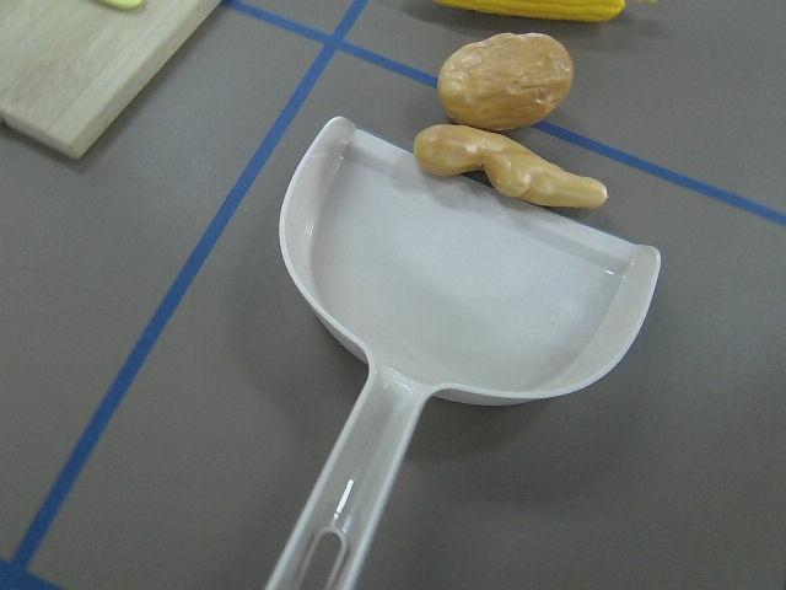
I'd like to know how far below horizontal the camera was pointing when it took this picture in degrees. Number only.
68
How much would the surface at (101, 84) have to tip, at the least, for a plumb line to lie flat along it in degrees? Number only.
89
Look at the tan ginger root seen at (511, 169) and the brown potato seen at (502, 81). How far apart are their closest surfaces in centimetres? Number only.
1
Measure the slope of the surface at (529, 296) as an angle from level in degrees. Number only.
0
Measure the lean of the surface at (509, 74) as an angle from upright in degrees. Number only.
70
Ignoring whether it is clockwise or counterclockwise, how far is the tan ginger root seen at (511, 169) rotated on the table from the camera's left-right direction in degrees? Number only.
19
